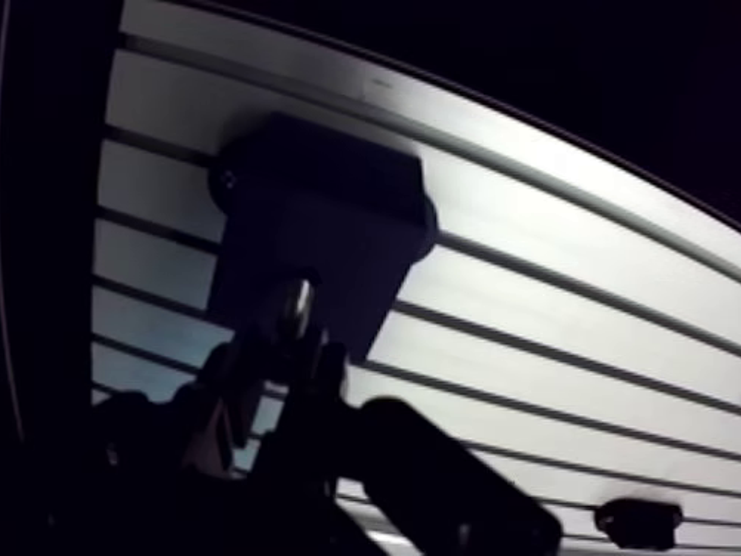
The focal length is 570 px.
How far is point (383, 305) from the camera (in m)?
0.233
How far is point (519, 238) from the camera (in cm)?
29.5
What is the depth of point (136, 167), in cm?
27.3
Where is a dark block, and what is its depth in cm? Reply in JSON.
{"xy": [318, 191], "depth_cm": 20.7}
